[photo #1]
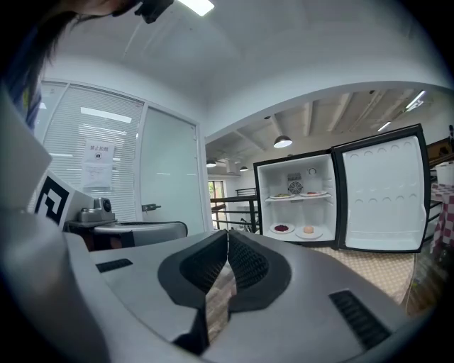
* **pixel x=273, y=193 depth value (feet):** 2.3
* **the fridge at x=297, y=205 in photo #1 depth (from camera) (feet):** 2.1
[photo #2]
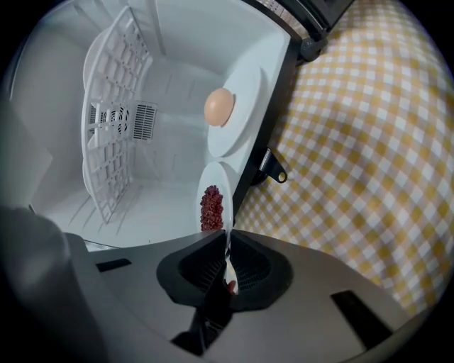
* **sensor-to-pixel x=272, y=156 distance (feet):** 0.4
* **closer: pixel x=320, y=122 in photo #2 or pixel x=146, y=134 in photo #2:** pixel x=320, y=122 in photo #2
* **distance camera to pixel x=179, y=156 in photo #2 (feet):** 0.9
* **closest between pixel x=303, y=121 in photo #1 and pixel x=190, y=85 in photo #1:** pixel x=190, y=85 in photo #1
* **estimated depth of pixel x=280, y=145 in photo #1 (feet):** 9.2
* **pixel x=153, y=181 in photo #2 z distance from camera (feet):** 0.9
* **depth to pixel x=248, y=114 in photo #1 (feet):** 4.8
